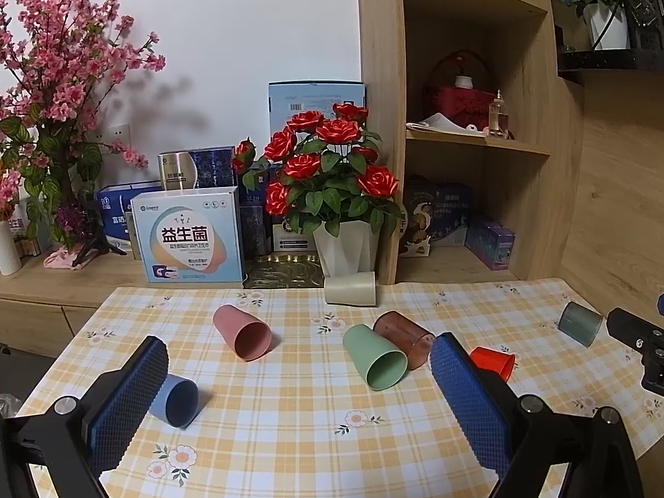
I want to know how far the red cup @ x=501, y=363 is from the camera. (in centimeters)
38.5cm
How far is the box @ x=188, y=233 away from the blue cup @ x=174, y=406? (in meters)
0.462m
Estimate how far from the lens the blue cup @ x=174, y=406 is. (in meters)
0.381m
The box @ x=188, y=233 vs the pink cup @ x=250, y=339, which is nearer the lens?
the pink cup
